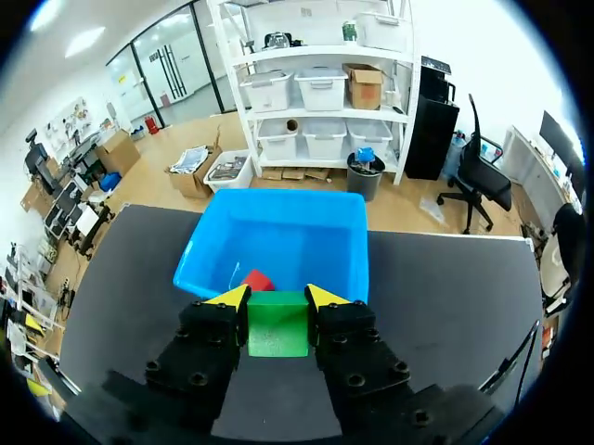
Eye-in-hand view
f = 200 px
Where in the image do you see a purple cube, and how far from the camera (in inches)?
I'd need a view that shows the purple cube, and this one doesn't.

What distance is the spot at pixel 203,163 from the camera at (inches)?
I'd say 55.2 in.

For the log: distance between the spot at pixel 345,158 and the spot at pixel 270,178 (inches)?
I'd say 24.2 in.

